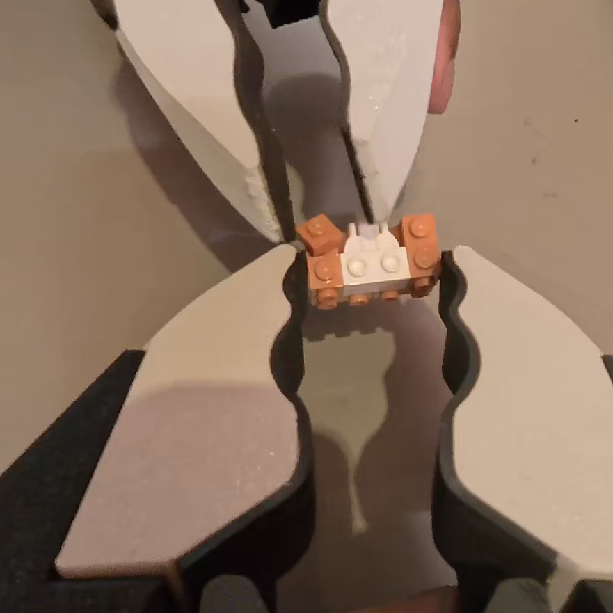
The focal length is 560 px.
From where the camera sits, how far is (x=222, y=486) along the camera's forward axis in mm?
73

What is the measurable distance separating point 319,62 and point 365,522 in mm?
179

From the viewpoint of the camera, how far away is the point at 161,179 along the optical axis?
213 mm

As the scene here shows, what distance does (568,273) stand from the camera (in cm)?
17.9

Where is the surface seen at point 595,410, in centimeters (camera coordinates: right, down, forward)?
(4.3, 1.5, 7.9)

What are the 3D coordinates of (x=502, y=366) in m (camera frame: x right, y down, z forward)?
(0.032, 0.010, 0.088)

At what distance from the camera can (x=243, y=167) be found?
0.399 ft

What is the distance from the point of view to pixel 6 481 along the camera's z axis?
77 mm

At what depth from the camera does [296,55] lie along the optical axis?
23.6cm

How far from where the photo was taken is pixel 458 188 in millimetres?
199

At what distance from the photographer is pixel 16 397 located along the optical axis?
181 mm

